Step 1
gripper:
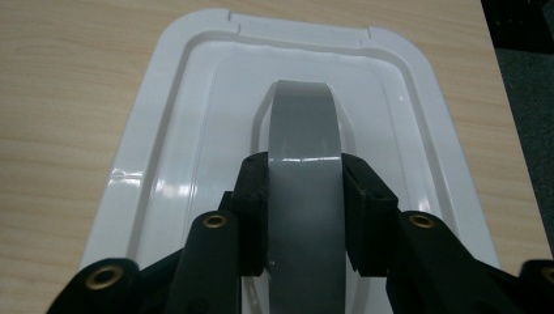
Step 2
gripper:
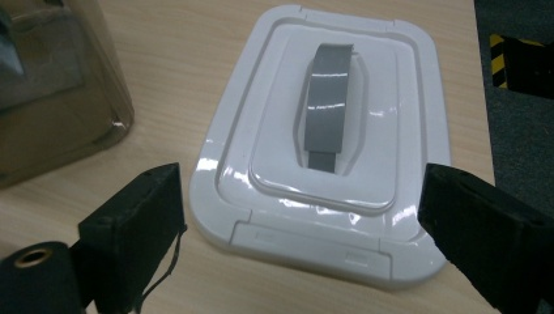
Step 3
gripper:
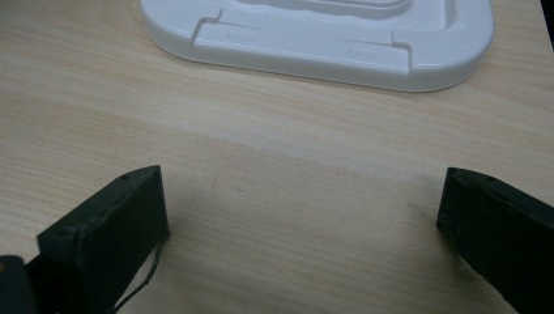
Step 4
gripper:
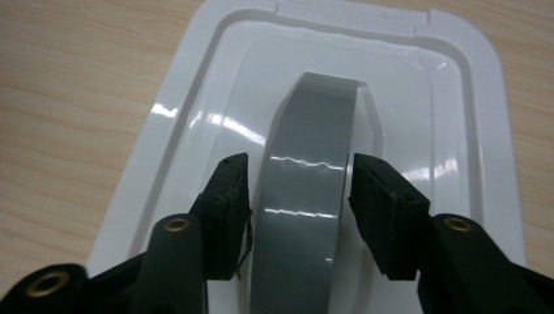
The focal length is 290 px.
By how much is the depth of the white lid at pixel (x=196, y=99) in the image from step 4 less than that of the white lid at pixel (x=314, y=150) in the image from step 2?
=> 1.3 inches.
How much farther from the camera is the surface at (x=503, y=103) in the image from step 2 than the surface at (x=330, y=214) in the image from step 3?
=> 38.8 inches.
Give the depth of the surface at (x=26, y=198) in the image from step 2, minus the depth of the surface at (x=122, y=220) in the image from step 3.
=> 4.9 inches.
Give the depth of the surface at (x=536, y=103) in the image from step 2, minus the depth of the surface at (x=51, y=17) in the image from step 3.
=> 37.0 inches.
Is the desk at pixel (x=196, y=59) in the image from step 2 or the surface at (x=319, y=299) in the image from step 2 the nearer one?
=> The surface at (x=319, y=299) in the image from step 2.
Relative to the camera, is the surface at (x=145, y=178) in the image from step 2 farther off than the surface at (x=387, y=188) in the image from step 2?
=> No.
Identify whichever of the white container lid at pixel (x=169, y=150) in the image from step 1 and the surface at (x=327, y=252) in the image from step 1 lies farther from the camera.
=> The white container lid at pixel (x=169, y=150) in the image from step 1.
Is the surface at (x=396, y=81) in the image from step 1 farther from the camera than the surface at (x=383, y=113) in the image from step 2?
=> No.
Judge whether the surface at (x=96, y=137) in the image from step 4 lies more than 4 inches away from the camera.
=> Yes.
